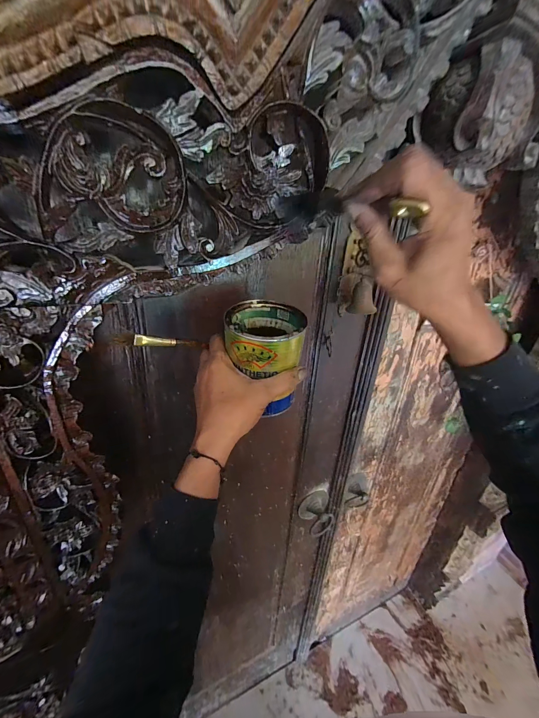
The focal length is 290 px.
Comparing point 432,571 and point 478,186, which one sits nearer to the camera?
point 478,186

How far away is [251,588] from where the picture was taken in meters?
0.822

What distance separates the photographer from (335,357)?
60.2 cm

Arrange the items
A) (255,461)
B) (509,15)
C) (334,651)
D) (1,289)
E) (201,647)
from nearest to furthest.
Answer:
(1,289) → (509,15) → (255,461) → (201,647) → (334,651)

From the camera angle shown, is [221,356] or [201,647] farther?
[201,647]

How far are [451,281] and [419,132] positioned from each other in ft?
1.090

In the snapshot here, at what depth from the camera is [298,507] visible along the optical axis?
2.524 feet

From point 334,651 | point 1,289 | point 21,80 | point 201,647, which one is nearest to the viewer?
point 21,80

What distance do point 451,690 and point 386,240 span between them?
1.740 metres

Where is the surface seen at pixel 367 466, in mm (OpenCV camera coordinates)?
(290, 318, 850)

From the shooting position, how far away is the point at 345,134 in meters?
0.322

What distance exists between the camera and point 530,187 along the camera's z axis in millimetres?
490

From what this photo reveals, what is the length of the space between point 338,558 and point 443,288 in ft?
3.515

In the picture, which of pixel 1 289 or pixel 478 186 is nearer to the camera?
pixel 1 289

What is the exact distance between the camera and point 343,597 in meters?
1.145

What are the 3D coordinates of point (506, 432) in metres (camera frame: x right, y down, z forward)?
(0.227, 0.070, 0.277)

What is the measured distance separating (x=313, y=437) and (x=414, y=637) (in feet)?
4.095

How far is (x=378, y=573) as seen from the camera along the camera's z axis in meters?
1.184

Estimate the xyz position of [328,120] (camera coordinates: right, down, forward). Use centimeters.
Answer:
(6.2, -25.3, 30.5)

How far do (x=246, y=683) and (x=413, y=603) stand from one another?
80.2 centimetres

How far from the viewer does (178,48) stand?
0.236 metres

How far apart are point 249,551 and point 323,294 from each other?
67.4 centimetres

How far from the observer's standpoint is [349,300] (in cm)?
53.5
